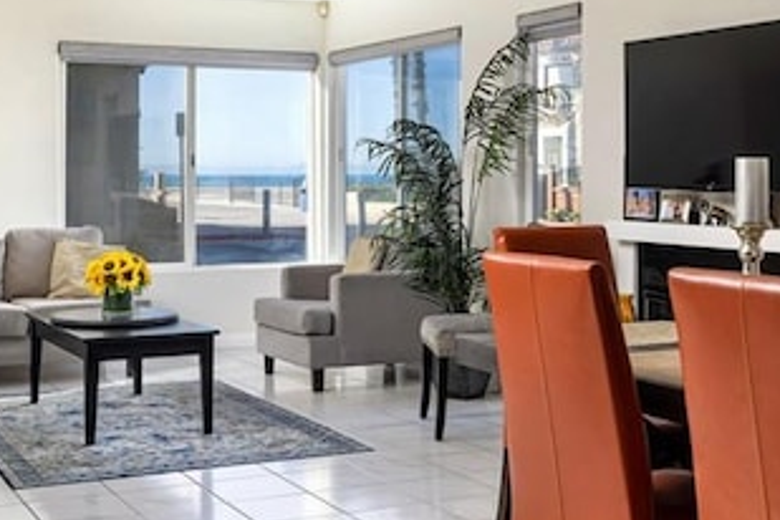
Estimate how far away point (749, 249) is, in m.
2.86
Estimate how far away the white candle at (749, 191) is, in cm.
286.7
